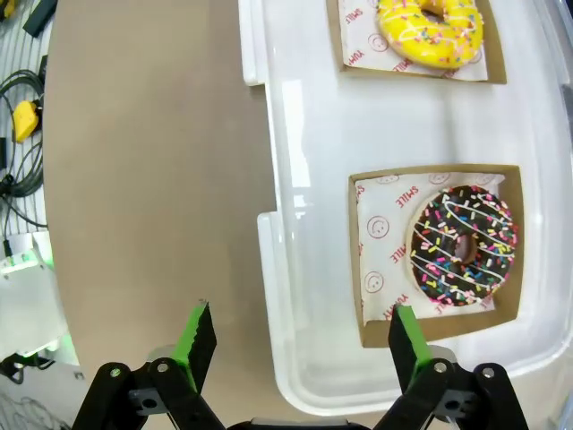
The range from the camera to the spot at pixel x=248, y=398 is 0.28 meters.
In this image, the depth of the spot at pixel x=329, y=403 is roughly 0.25 meters.
Between the yellow sprinkled donut at x=430, y=27 and the spot at pixel x=119, y=263, the distance is 0.34 meters.
The photo places the yellow sprinkled donut at x=430, y=27 at a depth of 0.20 meters.
